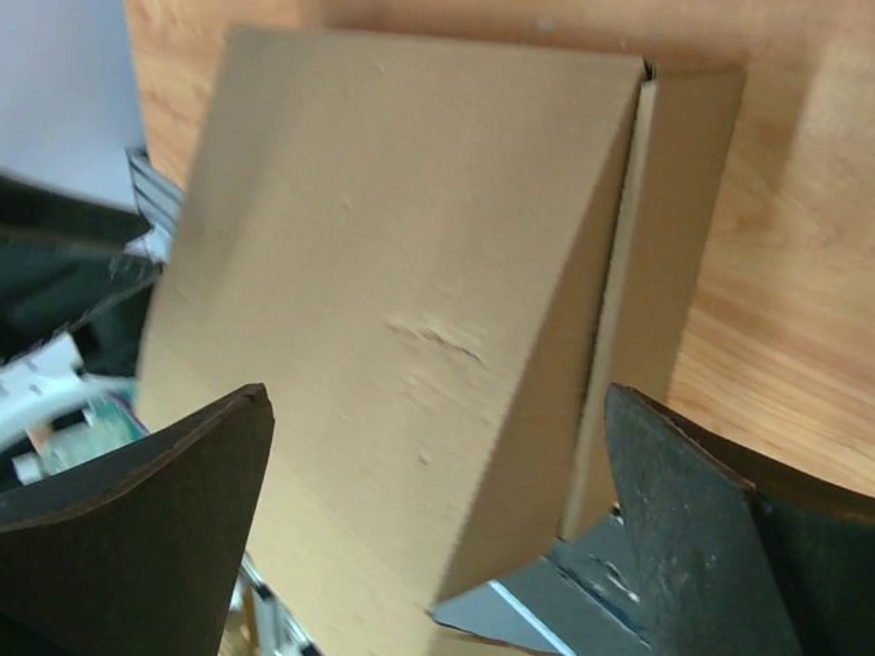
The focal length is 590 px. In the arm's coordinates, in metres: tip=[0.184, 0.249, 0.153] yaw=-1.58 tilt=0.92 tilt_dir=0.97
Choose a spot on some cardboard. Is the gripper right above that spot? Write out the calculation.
Cardboard: pixel (440, 181)
Spot straight below the gripper: (534, 340)
Offset right in the picture ≈ -0.053 m
Offset up in the picture ≈ 0.040 m
Picture right, in the arm's axes = (cos(yaw), sin(yaw)) = (cos(-1.58), sin(-1.58)) = (-0.009, -1.000)
Picture up, in the arm's axes = (-sin(yaw), cos(yaw)) = (1.000, -0.009)
Move = offset right × picture right + offset up × picture up = -0.053 × (-0.009, -1.000) + 0.040 × (1.000, -0.009) = (0.040, 0.053) m
New position = tip + move = (0.184, 0.249) + (0.040, 0.053) = (0.224, 0.302) m
Distance to move = √(0.040² + 0.053²) = 0.066 m
Lined up (within 0.02 m)? 0.066 ≥ 0.02, so no
